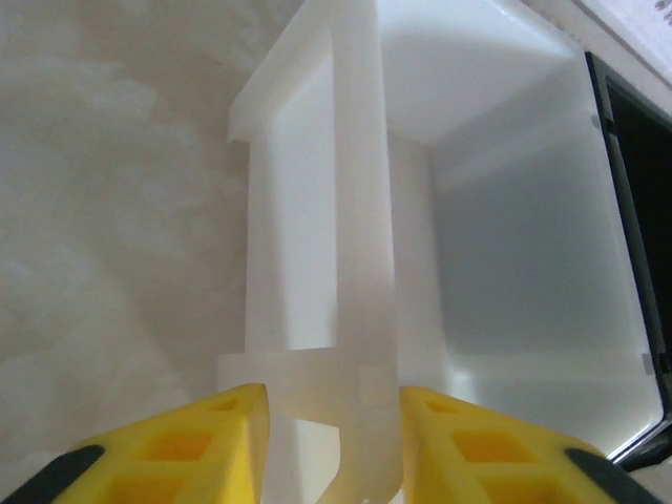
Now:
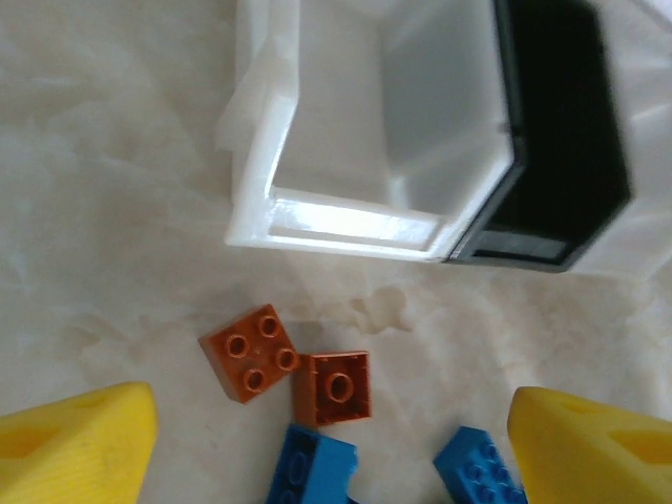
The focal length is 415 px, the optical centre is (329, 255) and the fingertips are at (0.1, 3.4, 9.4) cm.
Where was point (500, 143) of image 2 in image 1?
[649, 389]
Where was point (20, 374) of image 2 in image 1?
out of view
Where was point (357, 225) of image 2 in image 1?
out of view
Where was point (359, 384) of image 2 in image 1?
out of view
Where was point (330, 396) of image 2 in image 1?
out of view
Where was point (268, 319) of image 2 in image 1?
out of view
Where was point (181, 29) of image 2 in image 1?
[170, 201]
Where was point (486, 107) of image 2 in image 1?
[622, 332]
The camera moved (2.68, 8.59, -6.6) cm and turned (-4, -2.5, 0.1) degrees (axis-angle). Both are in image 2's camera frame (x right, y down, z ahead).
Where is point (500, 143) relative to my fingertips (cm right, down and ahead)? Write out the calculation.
In image 1: (649, 389)
Lens distortion: small
With the camera's turn undone = (649, 389) rotated by (4, 2.5, -0.1) degrees = (672, 361)
Disparity in y = 361 - 143 = 218 px
Pixels from centre = 361 - 255 = 106 px
Depth = (focal length × move down - pixels from centre × move ahead) / disparity = (415 × 8.59 - 106 × (-6.6)) / 218 = (3564.85 - (-699.6)) / 218 = 4264.45 / 218 = 19.6 cm
Right of the camera = (x - centre x) × depth / focal length = (500 - 329) × 19.6 / 415 = 8.1 cm
Down from the camera = (y - centre y) × depth / focal length = (143 - 255) × 19.6 / 415 = -5.3 cm
From the fingertips = (right, down, depth) - fingertips = (8.1, -5.3, 19.6) - (0.1, 3.4, 9.4) = (8.0, -8.7, 10.2) cm
If I closed now, would that point be between the fingertips? no
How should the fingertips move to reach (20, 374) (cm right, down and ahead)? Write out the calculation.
In image 1: out of view, so can't triangulate
Depth by eye ≈ 14.9 cm
Right of the camera ≈ -11.3 cm
Down from the camera ≈ 4.3 cm
From the fingertips = (right, down, depth) - fingertips = (-11.3, 4.3, 14.9) - (0.1, 3.4, 9.4) = (-11.4, 0.9, 5.5) cm
If I closed now, would that point be between the fingertips? no
